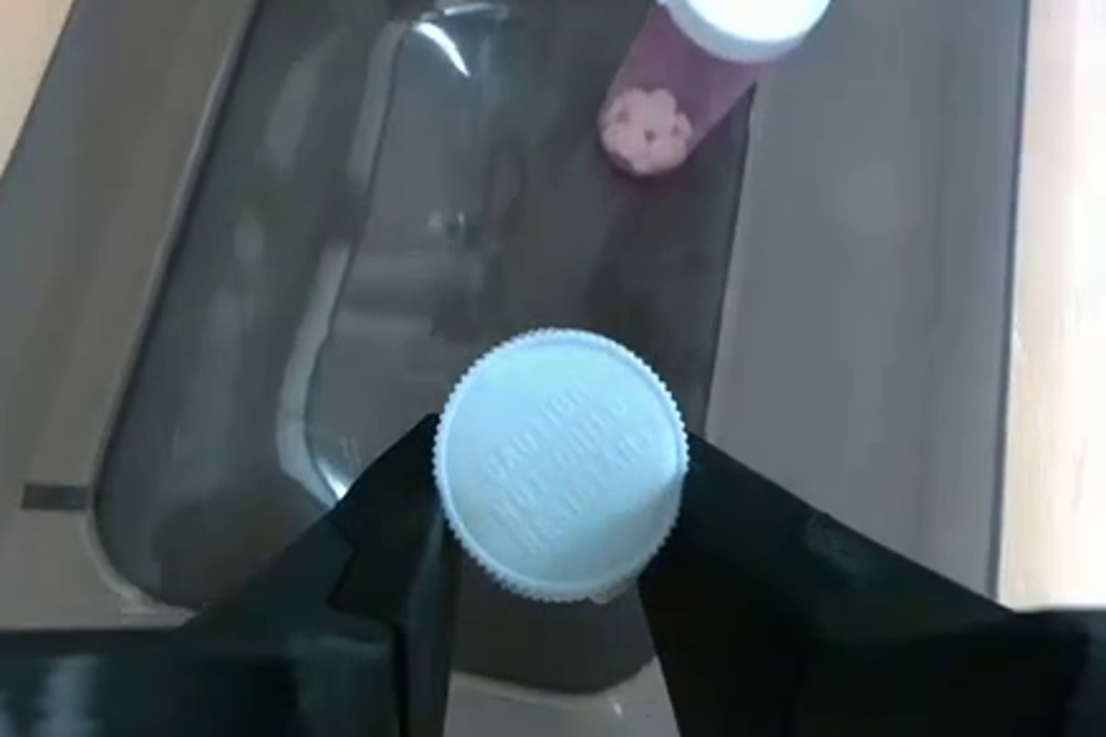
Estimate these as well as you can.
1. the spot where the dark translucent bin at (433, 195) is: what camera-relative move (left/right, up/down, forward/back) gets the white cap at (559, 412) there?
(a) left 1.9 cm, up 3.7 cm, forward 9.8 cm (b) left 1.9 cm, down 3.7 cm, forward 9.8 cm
(a) left 1.9 cm, up 3.7 cm, forward 9.8 cm
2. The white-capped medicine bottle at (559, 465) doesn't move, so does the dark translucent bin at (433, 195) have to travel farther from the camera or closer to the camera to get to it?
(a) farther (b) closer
(b) closer
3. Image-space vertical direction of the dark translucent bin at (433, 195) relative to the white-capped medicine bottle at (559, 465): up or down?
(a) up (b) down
(a) up
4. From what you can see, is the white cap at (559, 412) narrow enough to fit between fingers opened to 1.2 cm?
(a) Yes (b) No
(b) No
